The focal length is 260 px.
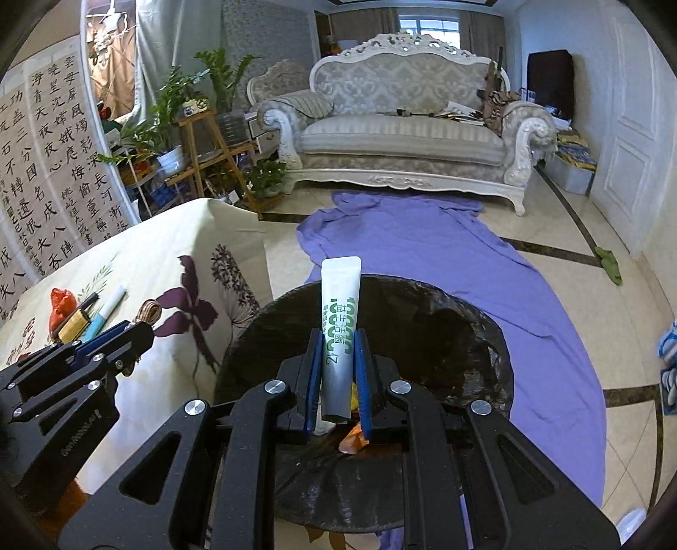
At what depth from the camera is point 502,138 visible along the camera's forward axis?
113.2 centimetres

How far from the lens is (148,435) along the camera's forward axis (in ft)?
0.385

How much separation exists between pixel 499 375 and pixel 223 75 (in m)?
1.668

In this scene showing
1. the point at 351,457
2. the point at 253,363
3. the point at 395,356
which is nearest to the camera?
the point at 351,457

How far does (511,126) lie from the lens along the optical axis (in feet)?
3.458

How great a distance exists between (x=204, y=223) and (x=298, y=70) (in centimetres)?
410.3

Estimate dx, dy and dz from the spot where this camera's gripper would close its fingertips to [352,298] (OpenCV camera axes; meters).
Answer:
(0.005, -0.024, 0.004)

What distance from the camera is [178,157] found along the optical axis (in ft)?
3.625

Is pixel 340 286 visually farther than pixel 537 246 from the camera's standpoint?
No

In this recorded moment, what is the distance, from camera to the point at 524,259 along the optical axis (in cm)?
104.2

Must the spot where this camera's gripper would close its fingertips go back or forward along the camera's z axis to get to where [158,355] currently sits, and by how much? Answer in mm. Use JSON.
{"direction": "forward", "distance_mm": 37}

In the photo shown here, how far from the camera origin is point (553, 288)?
0.901 m

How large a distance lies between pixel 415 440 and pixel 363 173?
1644 millimetres

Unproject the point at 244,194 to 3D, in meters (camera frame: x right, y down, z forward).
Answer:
(-0.592, -0.494, 1.504)

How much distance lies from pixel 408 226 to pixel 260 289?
100.9cm

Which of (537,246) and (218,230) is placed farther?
(537,246)

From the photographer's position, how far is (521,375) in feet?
2.167

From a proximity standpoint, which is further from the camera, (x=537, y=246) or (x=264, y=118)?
(x=264, y=118)

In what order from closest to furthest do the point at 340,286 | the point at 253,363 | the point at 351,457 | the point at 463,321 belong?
the point at 340,286 → the point at 351,457 → the point at 463,321 → the point at 253,363

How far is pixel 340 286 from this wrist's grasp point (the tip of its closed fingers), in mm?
31

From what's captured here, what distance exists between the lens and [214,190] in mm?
1378

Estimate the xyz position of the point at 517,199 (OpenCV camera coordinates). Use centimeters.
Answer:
(108.8, -45.0, 128.2)

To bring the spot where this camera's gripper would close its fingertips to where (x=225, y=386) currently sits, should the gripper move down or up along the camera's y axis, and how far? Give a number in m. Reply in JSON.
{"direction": "down", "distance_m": 0.076}

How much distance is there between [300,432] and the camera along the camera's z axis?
2.52 inches

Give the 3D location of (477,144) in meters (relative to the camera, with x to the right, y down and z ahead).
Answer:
(0.750, -0.707, 1.158)

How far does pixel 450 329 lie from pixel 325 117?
6.352 ft

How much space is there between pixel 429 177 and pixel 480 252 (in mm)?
572
